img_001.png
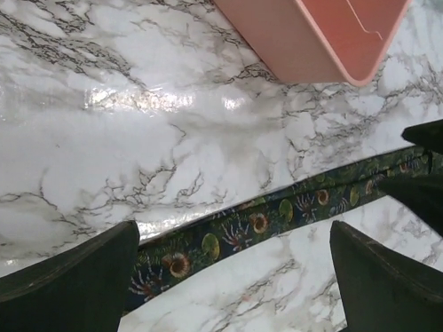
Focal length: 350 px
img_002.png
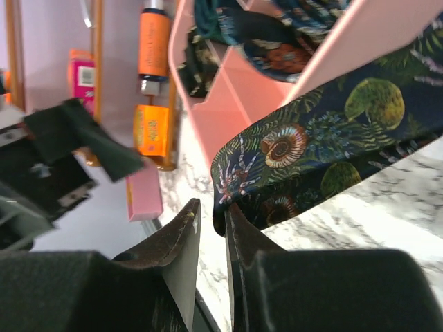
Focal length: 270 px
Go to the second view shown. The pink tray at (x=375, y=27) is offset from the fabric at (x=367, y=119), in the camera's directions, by 0.02 m to the right, 0.05 m up and 0.02 m forward.
